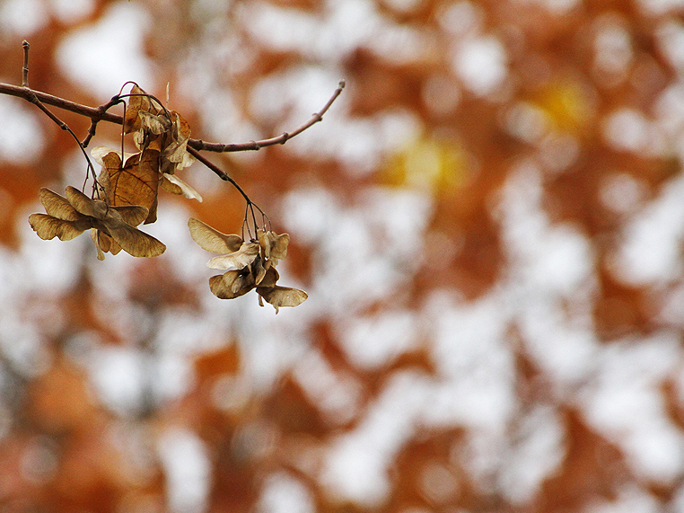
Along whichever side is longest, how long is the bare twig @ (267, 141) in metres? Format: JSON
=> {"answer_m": 0.066}
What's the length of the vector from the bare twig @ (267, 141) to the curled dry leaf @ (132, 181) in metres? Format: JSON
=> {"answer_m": 0.062}
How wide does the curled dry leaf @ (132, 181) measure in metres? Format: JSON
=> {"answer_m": 0.029}
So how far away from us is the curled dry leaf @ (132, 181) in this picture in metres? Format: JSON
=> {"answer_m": 0.406}
